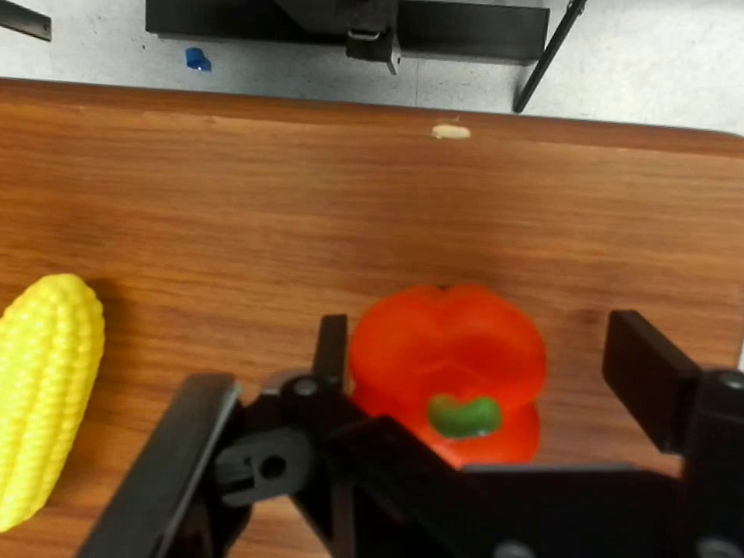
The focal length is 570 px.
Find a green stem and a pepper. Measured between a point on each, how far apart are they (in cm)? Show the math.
Green stem: at (465, 416), depth: about 12.8 cm
Pepper: at (450, 356), depth: about 13.7 cm
Difference in the image plane: about 1.3 cm
Depth difference = 13.7 - 12.8 = 0.9 cm
Distance = sqrt(difference in the image plane^2 + depth difference^2) = sqrt(1.3^2 + 0.9^2) = 1.6 cm
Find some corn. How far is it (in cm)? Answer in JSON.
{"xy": [27, 404], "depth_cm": 17.4}
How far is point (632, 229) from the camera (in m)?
0.18
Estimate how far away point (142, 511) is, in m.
0.09
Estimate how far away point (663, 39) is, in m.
0.86
